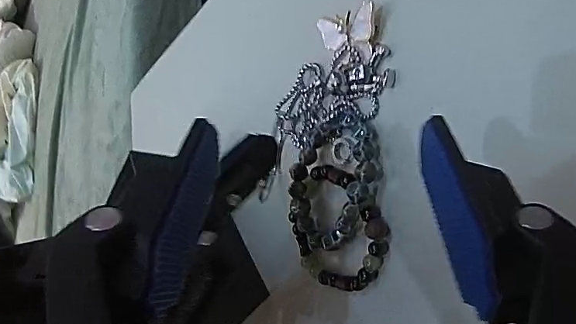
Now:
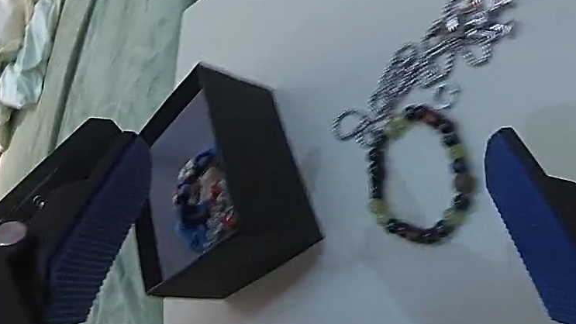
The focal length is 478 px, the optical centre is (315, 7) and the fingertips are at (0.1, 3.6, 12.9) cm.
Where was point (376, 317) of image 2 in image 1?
out of view
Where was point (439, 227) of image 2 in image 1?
[363, 274]
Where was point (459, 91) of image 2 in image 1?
[354, 145]
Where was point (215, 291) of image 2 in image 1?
out of view
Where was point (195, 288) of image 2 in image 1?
out of view
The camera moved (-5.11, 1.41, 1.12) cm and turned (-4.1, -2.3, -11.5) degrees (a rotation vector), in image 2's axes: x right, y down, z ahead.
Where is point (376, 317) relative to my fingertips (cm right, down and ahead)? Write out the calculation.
Match in image 1: out of view, so can't triangulate
Estimated depth ≈ 19.3 cm
Right of the camera ≈ 2.9 cm
Down from the camera ≈ 14.9 cm
From the fingertips = (right, down, depth) - fingertips = (2.9, 14.9, 19.3) - (0.1, 3.6, 12.9) = (2.8, 11.3, 6.4) cm
Between the fingers? no
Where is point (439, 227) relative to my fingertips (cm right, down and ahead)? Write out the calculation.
Match in image 1: (363, 274)
Lens distortion: too large to triangulate
Estimated depth ≈ 19.0 cm
Right of the camera ≈ 5.5 cm
Down from the camera ≈ 9.7 cm
From the fingertips = (right, down, depth) - fingertips = (5.5, 9.7, 19.0) - (0.1, 3.6, 12.9) = (5.4, 6.1, 6.1) cm
Between the fingers? no
